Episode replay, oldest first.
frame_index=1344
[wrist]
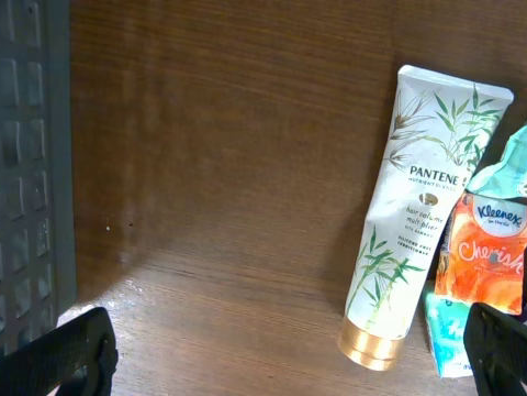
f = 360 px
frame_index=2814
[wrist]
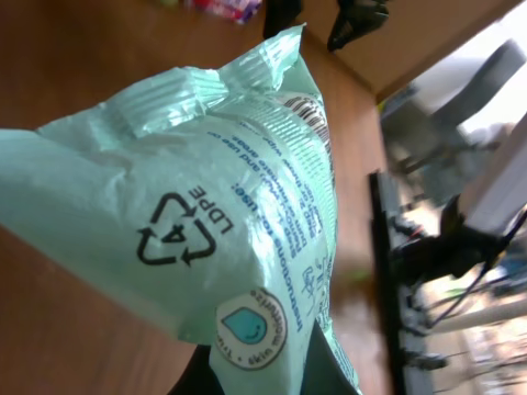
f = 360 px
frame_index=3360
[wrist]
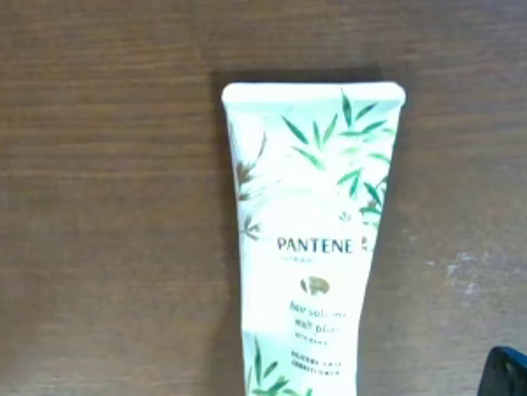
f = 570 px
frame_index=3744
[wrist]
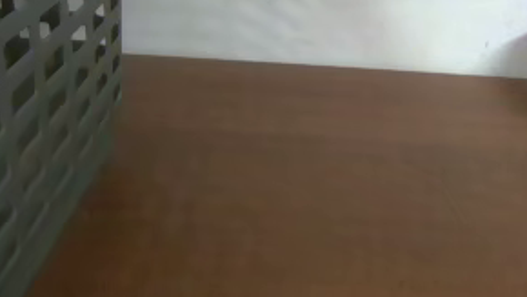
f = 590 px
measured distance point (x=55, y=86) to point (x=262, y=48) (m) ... 0.338
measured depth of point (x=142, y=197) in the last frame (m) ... 0.423
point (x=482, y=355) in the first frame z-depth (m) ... 0.082
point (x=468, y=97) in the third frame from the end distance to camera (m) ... 2.117
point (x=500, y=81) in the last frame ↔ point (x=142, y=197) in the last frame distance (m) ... 0.383
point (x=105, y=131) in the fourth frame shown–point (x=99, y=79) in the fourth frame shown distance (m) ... 0.047
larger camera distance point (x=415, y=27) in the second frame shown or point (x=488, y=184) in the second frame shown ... point (x=415, y=27) in the second frame shown
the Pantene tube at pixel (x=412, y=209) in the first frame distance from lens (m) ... 0.234
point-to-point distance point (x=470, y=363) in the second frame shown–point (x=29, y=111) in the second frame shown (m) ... 2.391
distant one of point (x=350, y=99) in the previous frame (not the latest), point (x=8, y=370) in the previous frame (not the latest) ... point (x=8, y=370) in the previous frame (not the latest)
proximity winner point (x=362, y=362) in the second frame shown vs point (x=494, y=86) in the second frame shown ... point (x=362, y=362) in the second frame shown
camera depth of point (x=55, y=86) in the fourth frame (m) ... 0.320
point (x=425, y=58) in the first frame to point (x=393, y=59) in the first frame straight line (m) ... 0.022
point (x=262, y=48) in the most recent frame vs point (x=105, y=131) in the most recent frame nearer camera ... point (x=105, y=131) in the most recent frame
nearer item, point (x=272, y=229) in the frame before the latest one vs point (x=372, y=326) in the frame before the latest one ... point (x=272, y=229) in the frame before the latest one
